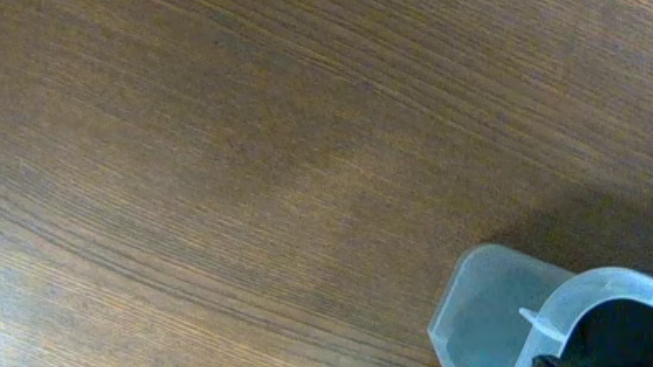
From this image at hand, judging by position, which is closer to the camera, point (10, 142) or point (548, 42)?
point (10, 142)

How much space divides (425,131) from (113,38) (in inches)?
7.67

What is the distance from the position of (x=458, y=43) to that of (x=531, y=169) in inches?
3.50

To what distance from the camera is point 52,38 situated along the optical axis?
30.4 centimetres

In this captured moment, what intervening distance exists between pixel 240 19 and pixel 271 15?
19mm

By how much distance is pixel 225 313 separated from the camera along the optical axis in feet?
1.100

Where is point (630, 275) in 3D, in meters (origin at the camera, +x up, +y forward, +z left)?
(-0.034, 0.211, -0.112)

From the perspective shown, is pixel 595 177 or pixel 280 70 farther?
pixel 595 177

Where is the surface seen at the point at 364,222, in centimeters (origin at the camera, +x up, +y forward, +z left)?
(-2.4, 33.7, -2.3)

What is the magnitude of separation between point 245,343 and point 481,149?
191 mm

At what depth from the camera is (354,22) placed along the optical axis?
1.057 feet

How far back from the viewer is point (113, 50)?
1.013 feet

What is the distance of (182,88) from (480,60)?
17.8cm

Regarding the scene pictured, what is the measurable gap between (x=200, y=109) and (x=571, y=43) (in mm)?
224

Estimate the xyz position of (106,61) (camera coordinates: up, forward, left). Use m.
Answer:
(0.072, 0.309, 0.131)

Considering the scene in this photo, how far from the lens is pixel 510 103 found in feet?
1.106

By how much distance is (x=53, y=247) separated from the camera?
0.319m

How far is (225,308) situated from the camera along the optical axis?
335 mm

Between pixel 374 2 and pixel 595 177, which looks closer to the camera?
pixel 374 2

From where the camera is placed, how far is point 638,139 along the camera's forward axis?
1.141ft

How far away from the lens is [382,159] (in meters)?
0.333
